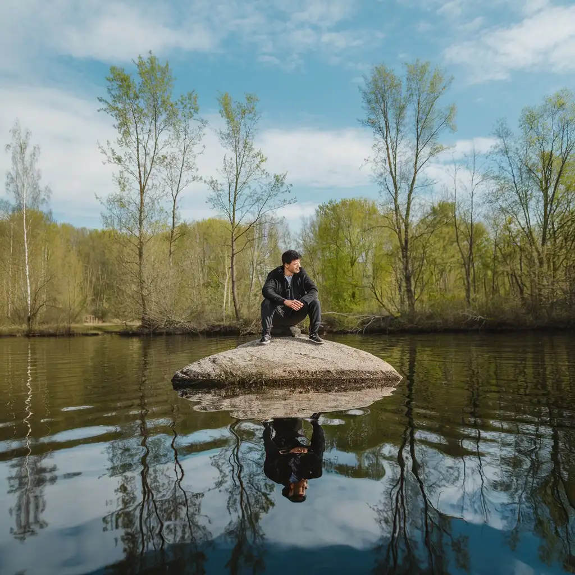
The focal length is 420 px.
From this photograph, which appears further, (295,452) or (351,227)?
(351,227)

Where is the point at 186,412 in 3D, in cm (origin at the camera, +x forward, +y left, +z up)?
(462, 112, -137)

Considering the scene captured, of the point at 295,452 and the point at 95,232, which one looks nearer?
the point at 295,452

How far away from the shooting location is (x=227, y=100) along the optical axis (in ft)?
74.6

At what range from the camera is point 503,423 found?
4.01m

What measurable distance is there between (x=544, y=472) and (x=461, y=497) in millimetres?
744

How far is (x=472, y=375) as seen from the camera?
23.5ft

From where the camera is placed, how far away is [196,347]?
47.8 ft

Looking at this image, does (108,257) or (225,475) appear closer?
(225,475)

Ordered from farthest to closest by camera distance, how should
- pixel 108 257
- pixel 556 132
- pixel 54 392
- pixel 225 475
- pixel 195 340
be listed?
pixel 108 257
pixel 556 132
pixel 195 340
pixel 54 392
pixel 225 475

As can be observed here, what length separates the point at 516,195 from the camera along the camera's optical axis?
23922mm

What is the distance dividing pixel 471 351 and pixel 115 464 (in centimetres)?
1073

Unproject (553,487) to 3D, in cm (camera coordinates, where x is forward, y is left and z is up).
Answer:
(251, -159, -119)

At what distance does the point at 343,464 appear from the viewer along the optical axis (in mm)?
2951

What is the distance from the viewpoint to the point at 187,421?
421 cm

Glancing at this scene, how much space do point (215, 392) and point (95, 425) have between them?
6.58 ft

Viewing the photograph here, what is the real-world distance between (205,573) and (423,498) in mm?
1294

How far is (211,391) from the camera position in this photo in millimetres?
6090

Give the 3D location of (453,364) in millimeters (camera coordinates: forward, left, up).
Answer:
(8773, -3464, -1600)

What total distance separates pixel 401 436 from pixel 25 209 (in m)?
31.4

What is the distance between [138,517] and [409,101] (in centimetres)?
2469

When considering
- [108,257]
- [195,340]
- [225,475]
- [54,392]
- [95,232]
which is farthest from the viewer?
[95,232]

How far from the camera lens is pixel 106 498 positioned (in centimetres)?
248
